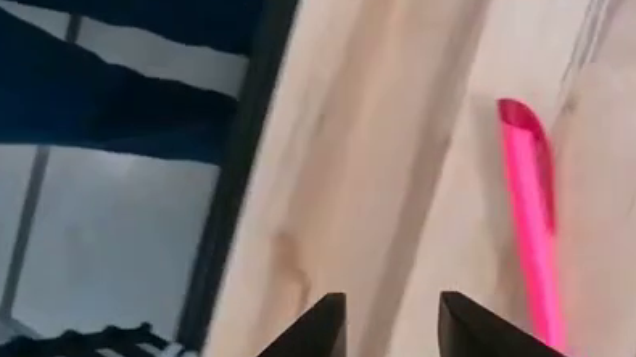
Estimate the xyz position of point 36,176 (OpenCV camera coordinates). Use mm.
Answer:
(-918, -5, 1761)

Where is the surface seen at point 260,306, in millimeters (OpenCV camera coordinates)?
(-28, 62, 252)

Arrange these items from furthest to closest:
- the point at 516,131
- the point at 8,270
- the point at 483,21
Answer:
the point at 8,270
the point at 483,21
the point at 516,131

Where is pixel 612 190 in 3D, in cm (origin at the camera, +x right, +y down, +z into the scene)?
(10.7, 0.4, 18.4)

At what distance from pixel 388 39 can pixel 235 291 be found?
141mm

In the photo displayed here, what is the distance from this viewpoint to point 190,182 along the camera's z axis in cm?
141.2

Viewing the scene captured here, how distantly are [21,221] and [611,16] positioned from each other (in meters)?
1.931

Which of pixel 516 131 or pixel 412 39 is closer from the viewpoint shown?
pixel 516 131

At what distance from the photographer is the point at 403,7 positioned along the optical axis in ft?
0.781

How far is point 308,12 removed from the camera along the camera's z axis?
0.264 meters

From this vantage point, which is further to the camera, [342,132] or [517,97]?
[342,132]

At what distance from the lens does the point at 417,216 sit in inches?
8.65

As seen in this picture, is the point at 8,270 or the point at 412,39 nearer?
the point at 412,39

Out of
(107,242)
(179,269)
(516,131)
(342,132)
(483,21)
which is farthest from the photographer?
(107,242)

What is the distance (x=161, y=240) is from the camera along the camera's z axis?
1.441 m

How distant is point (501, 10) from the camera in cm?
21.5

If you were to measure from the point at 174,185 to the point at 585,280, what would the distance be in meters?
1.348

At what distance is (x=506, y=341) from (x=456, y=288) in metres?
0.134

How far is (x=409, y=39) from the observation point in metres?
0.234

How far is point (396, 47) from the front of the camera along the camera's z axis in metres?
0.237

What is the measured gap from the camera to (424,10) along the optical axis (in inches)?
9.16

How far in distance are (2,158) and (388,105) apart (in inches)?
77.88

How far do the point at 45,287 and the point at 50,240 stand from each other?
0.487ft
